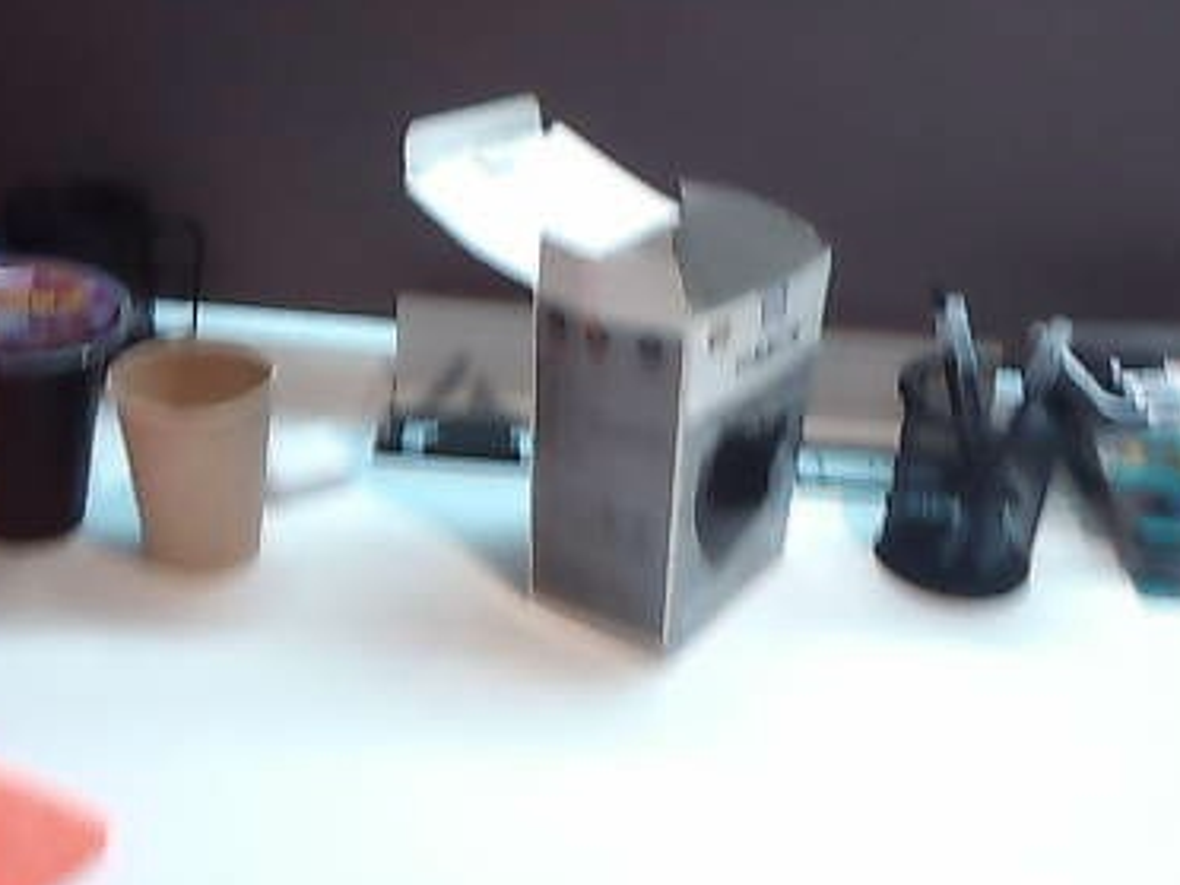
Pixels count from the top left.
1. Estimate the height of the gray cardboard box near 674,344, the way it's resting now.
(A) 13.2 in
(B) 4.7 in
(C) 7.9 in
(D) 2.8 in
C
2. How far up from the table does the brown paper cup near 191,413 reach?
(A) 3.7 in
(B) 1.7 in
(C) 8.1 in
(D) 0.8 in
A
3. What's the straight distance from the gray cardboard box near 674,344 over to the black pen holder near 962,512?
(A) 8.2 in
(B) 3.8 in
A
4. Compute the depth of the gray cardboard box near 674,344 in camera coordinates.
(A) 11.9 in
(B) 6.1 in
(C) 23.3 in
C
